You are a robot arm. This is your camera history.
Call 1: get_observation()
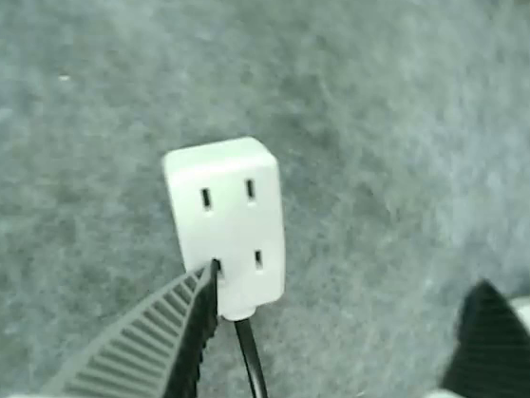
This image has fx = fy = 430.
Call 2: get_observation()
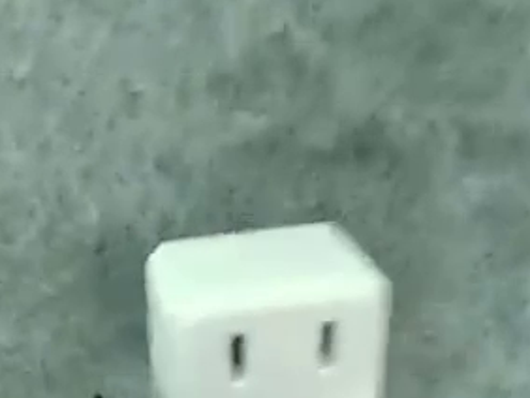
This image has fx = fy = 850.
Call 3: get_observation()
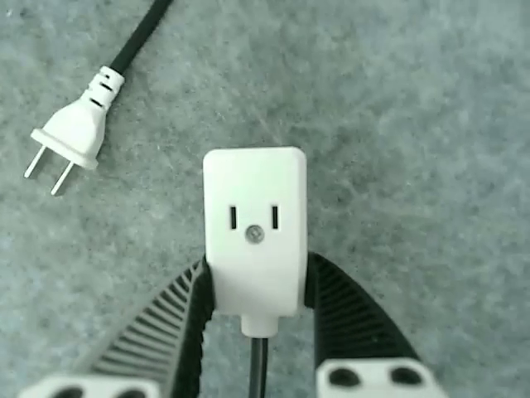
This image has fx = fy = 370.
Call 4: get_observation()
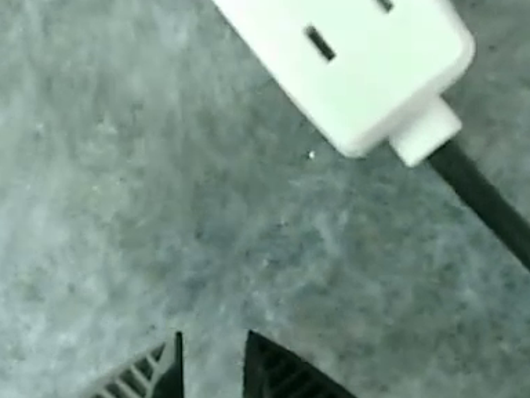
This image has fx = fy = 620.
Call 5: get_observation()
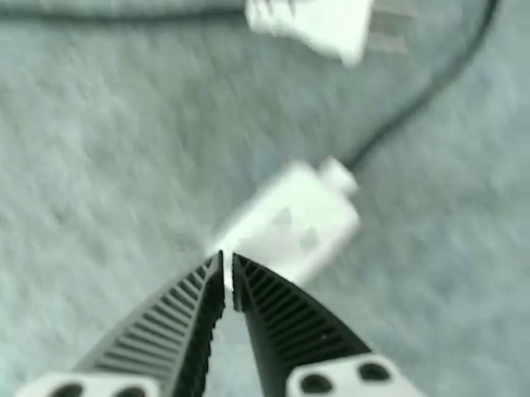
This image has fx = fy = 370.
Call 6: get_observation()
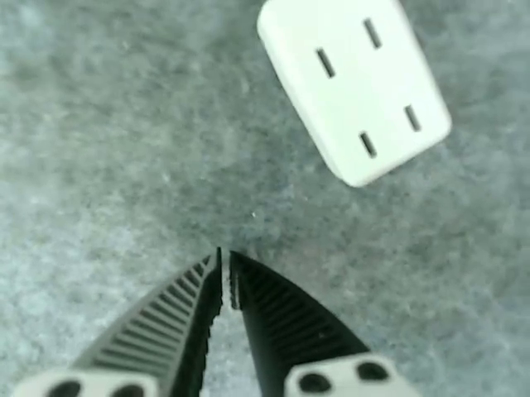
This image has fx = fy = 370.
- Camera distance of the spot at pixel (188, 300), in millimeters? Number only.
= 97
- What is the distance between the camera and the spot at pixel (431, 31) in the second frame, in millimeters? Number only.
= 133
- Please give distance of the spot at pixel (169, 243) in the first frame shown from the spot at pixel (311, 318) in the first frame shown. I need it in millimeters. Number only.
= 64
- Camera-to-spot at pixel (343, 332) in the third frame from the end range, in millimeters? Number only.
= 128
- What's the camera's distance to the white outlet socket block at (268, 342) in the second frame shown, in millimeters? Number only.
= 108
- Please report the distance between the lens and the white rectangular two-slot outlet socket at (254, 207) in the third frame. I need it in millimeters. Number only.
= 110
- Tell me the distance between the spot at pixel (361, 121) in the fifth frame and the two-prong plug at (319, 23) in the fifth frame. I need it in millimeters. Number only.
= 36
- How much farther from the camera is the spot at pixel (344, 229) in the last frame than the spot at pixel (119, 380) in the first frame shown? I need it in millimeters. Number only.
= 39
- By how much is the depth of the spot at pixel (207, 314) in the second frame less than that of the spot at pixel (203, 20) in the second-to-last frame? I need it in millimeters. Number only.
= 26
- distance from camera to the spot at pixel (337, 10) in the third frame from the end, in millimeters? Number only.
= 104
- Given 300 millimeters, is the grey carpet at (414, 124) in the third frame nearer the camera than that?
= Yes.
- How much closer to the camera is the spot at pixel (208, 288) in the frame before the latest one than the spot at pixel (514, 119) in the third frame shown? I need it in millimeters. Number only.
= 50
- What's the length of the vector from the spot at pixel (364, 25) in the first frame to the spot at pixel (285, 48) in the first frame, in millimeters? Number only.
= 29
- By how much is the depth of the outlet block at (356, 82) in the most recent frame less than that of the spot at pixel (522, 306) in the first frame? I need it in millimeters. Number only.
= 130
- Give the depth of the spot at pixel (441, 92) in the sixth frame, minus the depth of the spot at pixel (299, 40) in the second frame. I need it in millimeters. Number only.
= -21
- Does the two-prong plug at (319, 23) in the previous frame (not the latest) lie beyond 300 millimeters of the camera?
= No.
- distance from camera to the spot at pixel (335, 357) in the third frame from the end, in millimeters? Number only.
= 129
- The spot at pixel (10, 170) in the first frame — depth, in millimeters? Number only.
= 104
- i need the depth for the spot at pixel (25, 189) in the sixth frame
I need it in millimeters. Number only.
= 115
